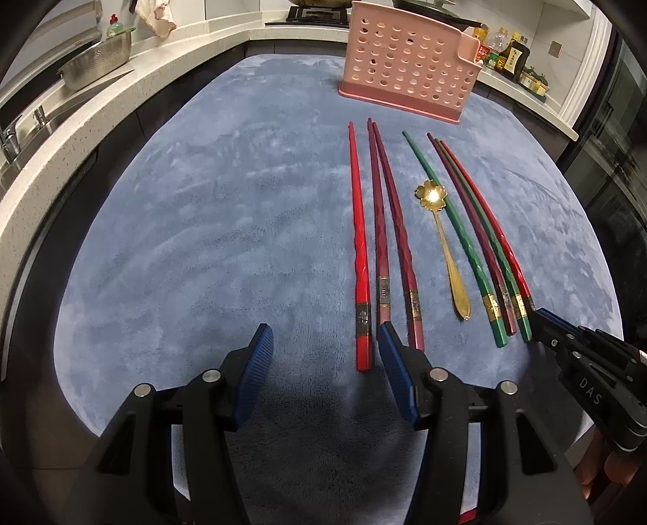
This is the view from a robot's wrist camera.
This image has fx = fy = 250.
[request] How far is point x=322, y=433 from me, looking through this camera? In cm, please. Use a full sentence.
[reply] From the viewpoint of this photo, point x=322, y=433 is 10.9 cm away.
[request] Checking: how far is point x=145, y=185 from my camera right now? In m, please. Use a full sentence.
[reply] In camera coordinates, point x=145, y=185 has a depth of 0.183 m.
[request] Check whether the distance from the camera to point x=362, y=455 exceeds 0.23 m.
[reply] no
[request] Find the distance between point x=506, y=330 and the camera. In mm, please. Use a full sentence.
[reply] Looking through the camera, point x=506, y=330 is about 143 mm away.
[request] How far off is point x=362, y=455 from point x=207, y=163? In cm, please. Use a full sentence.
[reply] Measured point to point, point x=207, y=163 and point x=362, y=455 are 25.4 cm apart.
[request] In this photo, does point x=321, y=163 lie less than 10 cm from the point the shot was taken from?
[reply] no
